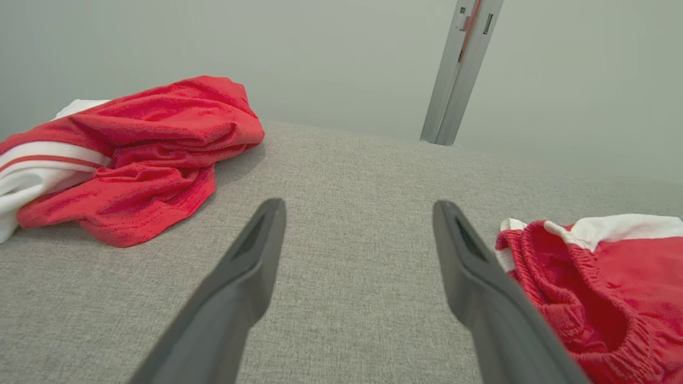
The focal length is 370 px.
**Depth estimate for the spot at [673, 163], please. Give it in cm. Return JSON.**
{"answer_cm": 78.1}

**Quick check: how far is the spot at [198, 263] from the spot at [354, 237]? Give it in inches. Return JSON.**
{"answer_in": 4.3}

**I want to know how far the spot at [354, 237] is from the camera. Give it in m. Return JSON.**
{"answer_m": 0.281}

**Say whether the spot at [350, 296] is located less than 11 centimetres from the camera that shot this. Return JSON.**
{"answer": false}

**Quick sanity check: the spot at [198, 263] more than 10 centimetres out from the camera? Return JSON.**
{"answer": true}

